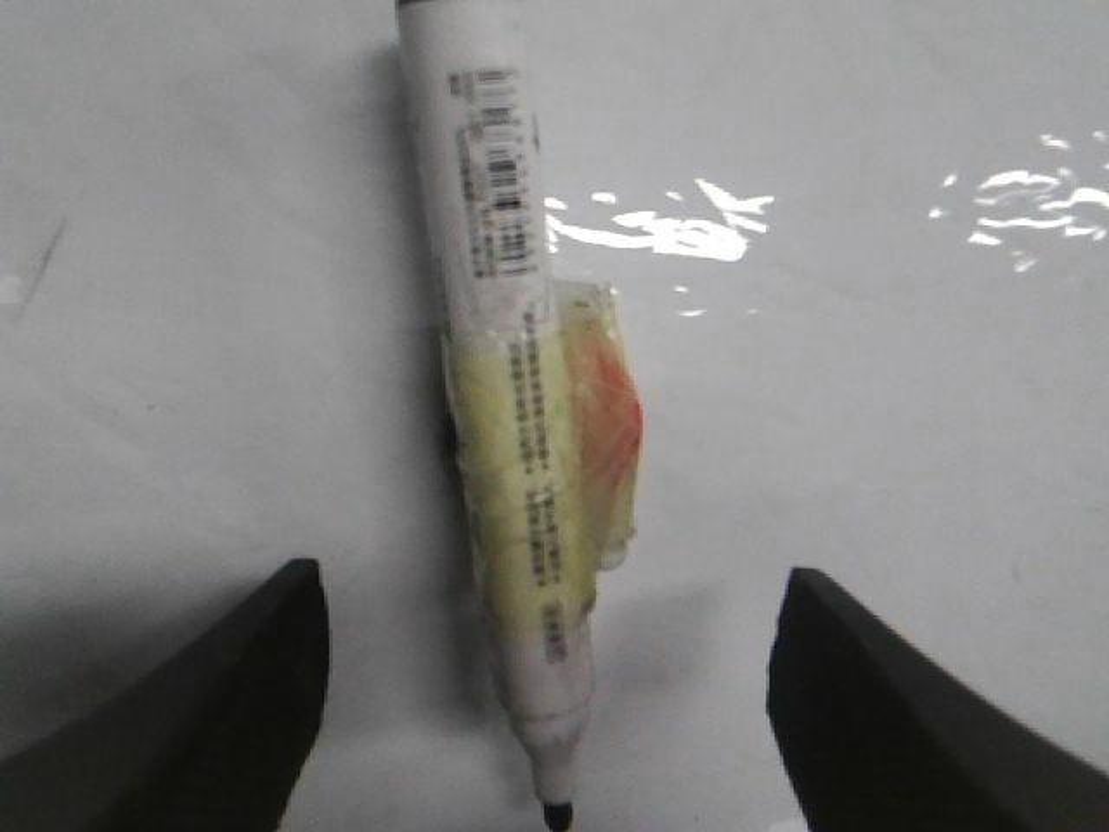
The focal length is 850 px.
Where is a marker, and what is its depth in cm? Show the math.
Position in the image: (538, 559)
Endpoints: (457, 419), (570, 402)
Size in the image = √((570 − 457)² + (419 − 402)²) = 114 px
Physical size ≈ 1.6 cm
Depth = focal length × physical size ÷ size in the image = 850 × 1.6 ÷ 114 = 11.9 cm
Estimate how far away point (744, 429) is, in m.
0.148
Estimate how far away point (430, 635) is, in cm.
14.9
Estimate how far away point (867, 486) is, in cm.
15.3
